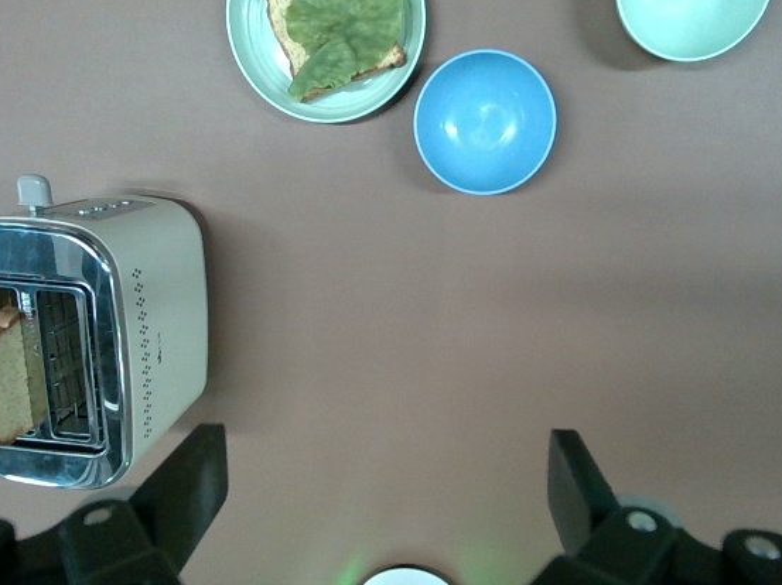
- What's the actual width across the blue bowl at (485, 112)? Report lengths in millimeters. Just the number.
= 135
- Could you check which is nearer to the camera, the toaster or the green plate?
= toaster
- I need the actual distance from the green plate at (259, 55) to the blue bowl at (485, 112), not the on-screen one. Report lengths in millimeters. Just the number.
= 240
